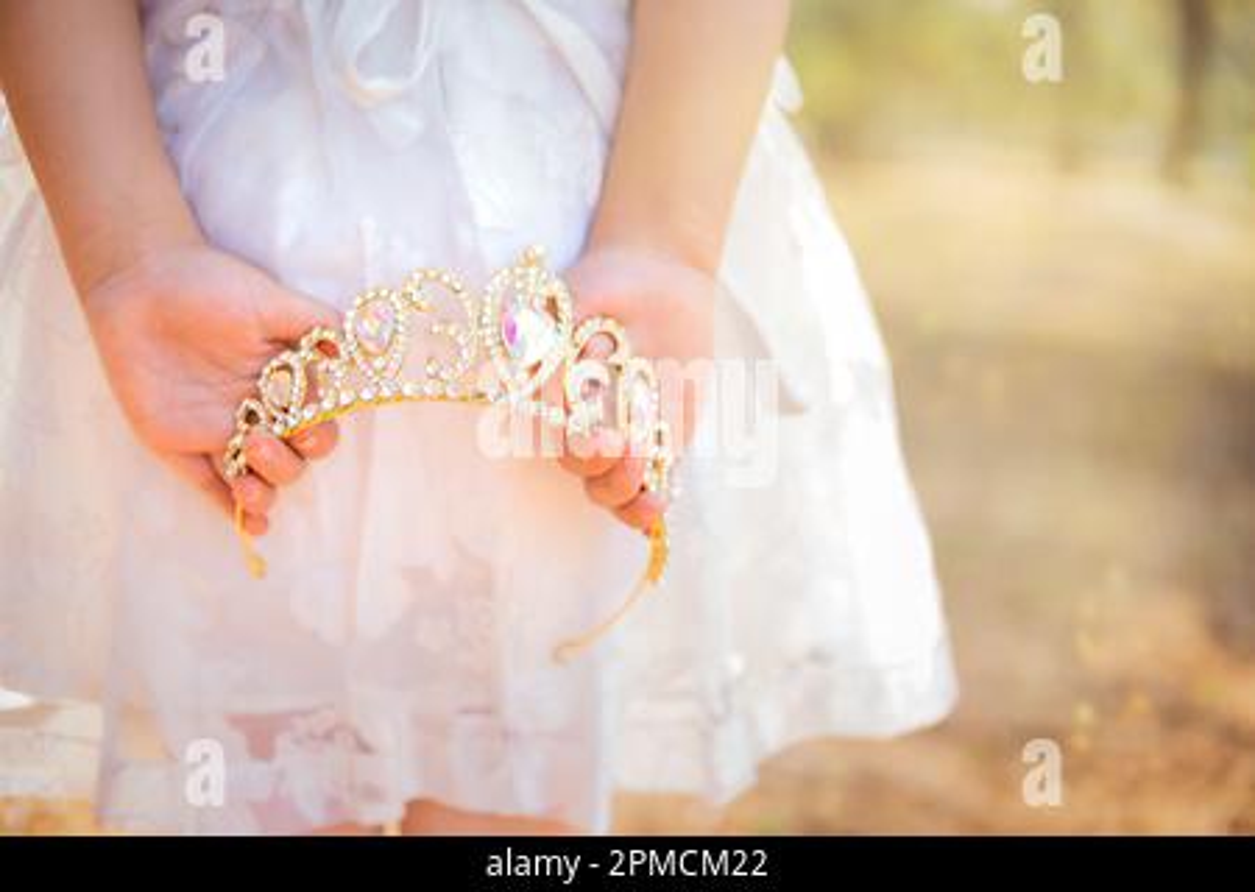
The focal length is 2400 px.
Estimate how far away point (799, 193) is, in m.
0.837
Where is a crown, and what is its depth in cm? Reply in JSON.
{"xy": [469, 372], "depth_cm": 71.9}
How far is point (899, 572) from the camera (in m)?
0.863
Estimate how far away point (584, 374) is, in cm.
72.2
